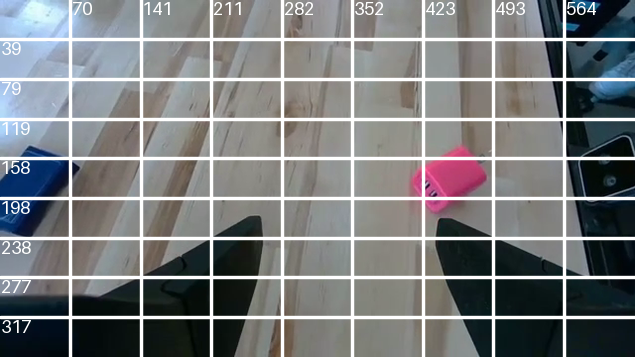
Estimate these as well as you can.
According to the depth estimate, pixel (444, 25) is 34.3 cm from the camera.
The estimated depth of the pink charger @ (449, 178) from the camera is 23.2 cm.
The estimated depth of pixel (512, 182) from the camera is 26.9 cm.
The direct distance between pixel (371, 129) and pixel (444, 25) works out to 16.2 cm.
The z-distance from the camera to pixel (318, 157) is 27.0 cm.
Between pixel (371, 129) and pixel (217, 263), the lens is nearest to pixel (217, 263).
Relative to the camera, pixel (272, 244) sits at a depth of 23.8 cm.
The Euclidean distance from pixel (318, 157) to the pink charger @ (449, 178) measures 10.4 cm.
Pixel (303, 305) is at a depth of 22.2 cm.
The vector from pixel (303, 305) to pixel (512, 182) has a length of 19.9 cm.
